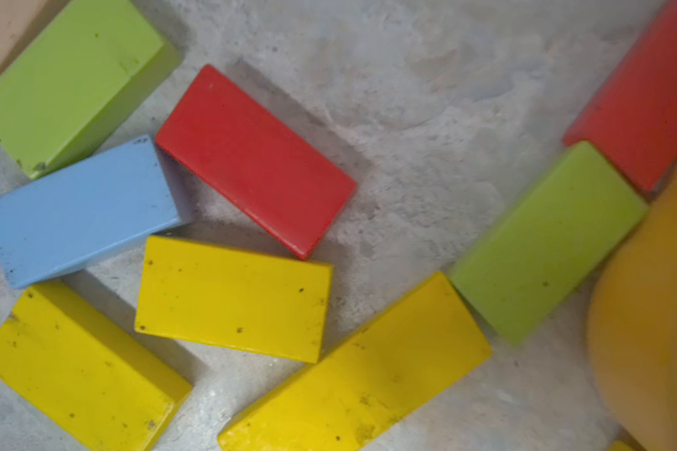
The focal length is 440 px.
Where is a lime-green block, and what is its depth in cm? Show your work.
Location: (98, 60)
Edges: (7, 152), (141, 15)
Size in the image = √((141 - 7)² + (152 - 15)²) = 192 px
True size ≈ 6.0 cm
Depth = focal length · true size / size in the image = 440 · 6.0 / 192 = 13.8 cm
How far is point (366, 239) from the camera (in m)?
0.16
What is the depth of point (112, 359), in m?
0.14
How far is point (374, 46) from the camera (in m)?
0.16
